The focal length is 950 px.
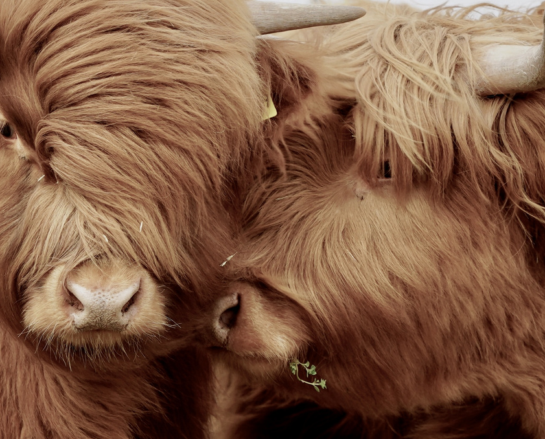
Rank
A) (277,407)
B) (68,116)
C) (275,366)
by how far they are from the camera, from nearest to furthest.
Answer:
1. (68,116)
2. (275,366)
3. (277,407)

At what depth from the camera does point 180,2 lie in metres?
2.37

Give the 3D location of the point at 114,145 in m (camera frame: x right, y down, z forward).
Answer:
(-0.37, -0.17, 2.19)

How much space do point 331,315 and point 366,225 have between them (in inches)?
10.9

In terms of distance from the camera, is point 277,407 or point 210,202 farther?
point 277,407

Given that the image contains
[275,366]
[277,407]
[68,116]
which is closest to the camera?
[68,116]

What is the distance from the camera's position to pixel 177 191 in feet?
7.52

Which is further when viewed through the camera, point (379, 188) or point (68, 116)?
point (379, 188)

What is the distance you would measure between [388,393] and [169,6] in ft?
4.28

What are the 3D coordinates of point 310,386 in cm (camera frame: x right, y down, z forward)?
(11, 49, 283)

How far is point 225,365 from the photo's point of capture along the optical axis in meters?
2.82

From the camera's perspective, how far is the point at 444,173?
2707mm

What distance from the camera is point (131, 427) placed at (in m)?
2.80

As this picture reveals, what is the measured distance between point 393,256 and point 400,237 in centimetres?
6

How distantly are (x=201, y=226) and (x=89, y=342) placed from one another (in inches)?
16.7

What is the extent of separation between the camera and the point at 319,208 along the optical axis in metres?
2.76

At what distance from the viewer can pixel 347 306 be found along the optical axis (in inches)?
106

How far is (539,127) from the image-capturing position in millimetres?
2662

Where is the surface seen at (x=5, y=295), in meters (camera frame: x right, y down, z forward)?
(-0.68, 0.19, 2.39)

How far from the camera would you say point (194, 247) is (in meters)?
2.42

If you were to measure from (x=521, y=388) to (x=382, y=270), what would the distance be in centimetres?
58

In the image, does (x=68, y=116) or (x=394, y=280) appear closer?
(x=68, y=116)

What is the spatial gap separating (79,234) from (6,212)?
308 mm
